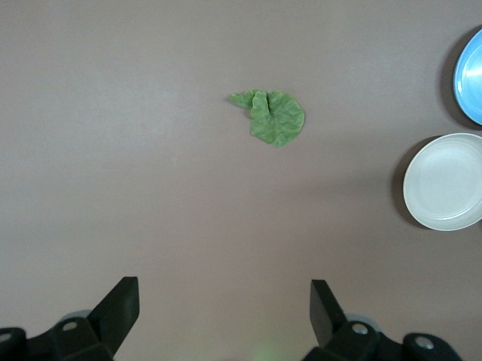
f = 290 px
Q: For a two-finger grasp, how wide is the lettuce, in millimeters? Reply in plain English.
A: Around 96 millimeters across.
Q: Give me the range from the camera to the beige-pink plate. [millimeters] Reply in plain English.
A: Approximately 586 millimeters.
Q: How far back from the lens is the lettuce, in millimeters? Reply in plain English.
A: 565 millimeters from the camera.
